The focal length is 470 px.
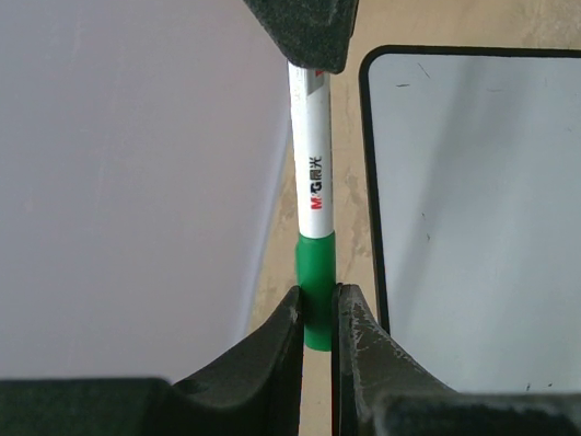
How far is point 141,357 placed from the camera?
676 millimetres

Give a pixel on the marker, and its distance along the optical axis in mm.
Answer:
(313, 168), 120 mm

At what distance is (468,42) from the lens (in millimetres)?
445

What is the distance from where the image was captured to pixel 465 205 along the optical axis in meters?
0.263

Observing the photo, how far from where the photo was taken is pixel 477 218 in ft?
0.857

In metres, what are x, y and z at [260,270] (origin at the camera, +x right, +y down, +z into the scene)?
(-0.042, 0.077, 0.715)

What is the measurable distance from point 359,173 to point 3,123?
1.244 ft

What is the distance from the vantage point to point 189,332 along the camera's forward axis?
707 millimetres

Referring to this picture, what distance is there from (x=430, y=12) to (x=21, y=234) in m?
0.510

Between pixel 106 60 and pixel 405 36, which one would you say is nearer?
pixel 405 36

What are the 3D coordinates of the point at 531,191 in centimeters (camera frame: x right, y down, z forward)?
(14.4, -1.6, 26.6)

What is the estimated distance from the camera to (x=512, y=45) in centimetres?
40.5

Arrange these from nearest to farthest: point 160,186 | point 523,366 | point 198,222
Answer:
point 523,366
point 160,186
point 198,222

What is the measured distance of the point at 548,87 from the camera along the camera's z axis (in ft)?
0.918

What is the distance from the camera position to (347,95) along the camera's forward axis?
0.586 meters

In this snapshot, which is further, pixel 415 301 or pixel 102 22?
pixel 102 22

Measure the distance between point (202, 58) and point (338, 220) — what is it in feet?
0.878

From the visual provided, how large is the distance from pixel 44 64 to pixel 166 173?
0.576ft
